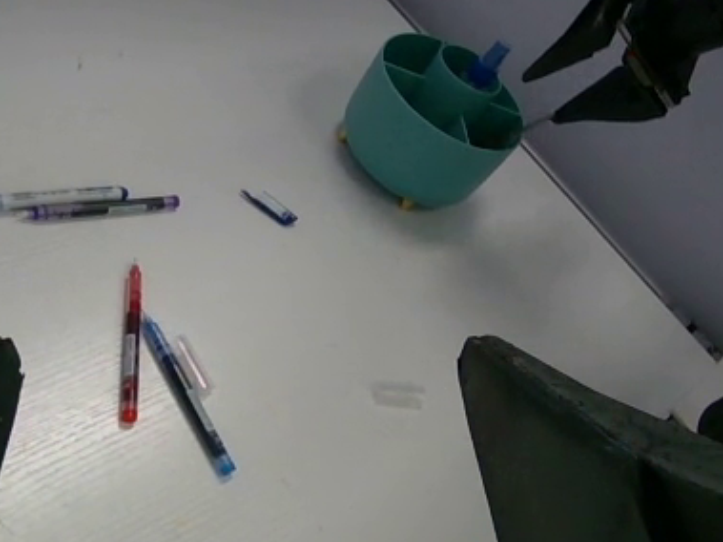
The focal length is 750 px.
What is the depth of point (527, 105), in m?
0.887
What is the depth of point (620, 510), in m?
0.085
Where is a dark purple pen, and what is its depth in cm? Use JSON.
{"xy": [109, 207], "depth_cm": 53.5}
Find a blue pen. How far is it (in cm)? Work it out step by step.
Pixel: (187, 401)
Endpoints: (144, 315), (229, 475)
Apparent span = sqrt((229 - 144)^2 + (475 - 315)^2) = 181 px
Actual span: about 11.8 cm
Distance = focal length * actual span / apparent span = 750 * 11.8 / 181 = 48.9 cm
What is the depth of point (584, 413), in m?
0.099
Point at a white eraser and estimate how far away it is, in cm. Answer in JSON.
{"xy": [399, 396], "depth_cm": 54.7}
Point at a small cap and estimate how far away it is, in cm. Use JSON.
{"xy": [268, 207], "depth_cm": 60.5}
